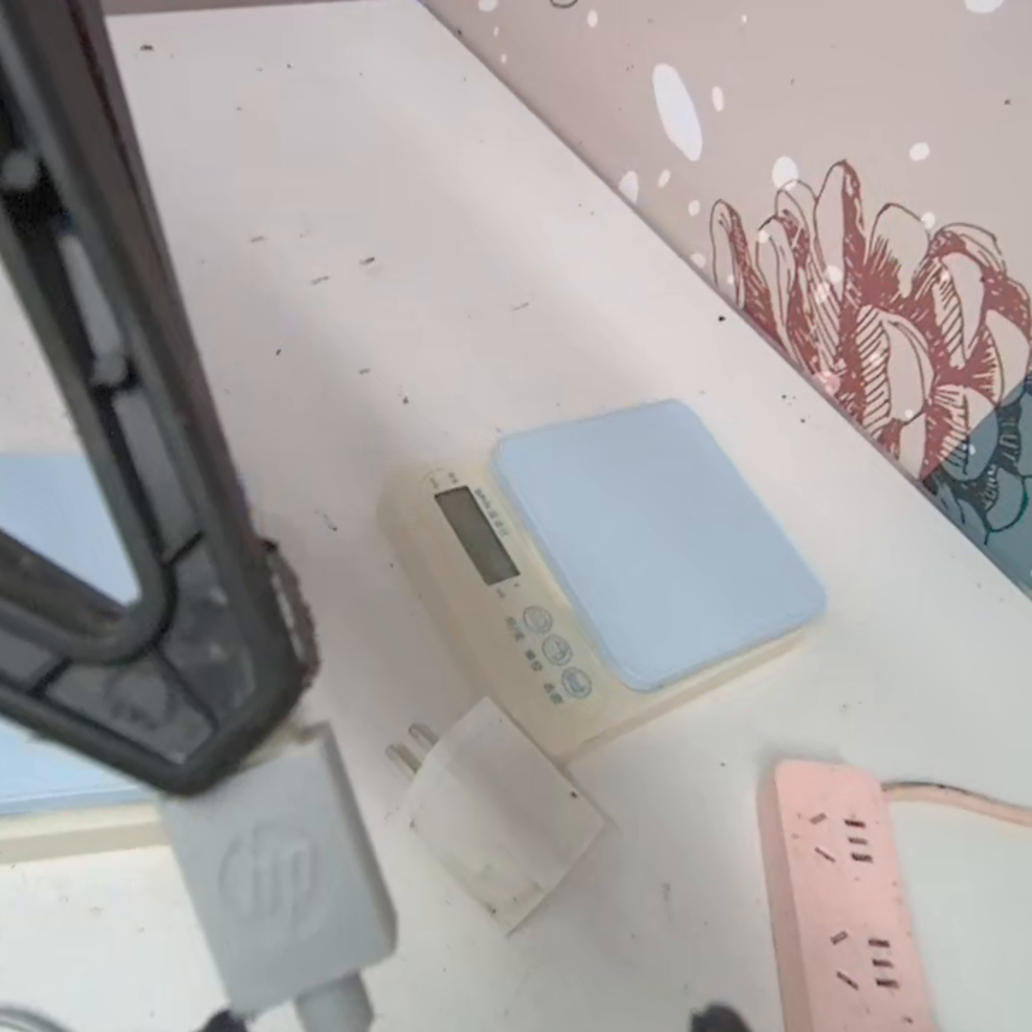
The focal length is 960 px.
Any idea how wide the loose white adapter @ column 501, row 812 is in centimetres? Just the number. 5.5
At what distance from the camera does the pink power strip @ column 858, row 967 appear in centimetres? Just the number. 33.5
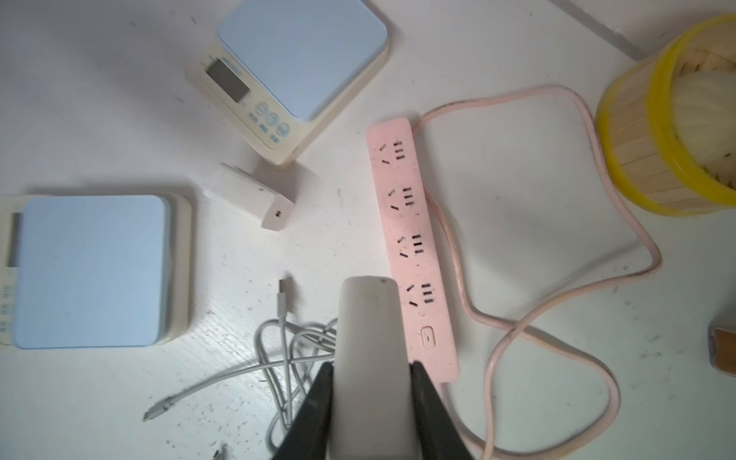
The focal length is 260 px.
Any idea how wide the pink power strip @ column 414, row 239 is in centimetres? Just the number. 4.4
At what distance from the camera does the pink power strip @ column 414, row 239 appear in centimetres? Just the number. 23.2
